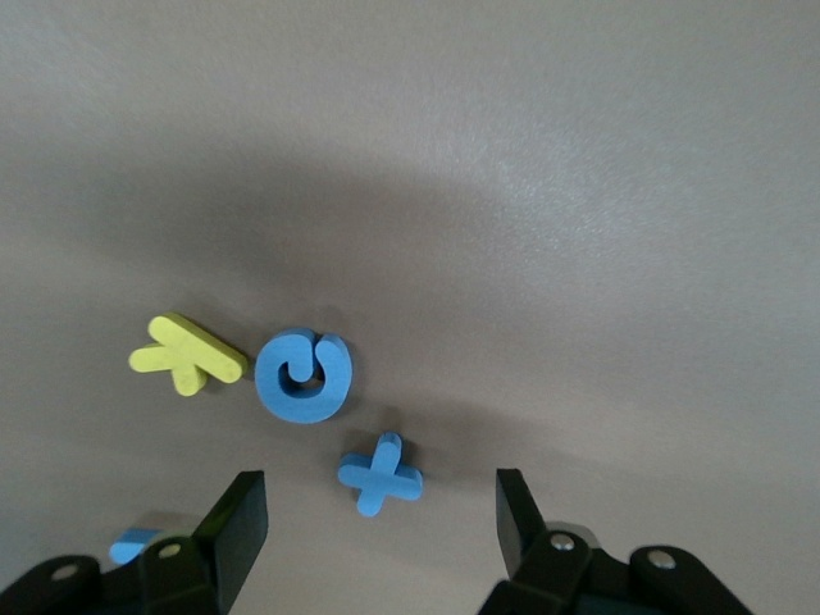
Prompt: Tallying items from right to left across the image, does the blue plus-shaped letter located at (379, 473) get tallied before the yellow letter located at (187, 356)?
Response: yes

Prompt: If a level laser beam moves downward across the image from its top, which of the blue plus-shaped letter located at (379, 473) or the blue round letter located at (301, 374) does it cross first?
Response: the blue round letter

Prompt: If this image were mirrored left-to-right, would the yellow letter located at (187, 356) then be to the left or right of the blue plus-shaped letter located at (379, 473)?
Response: right

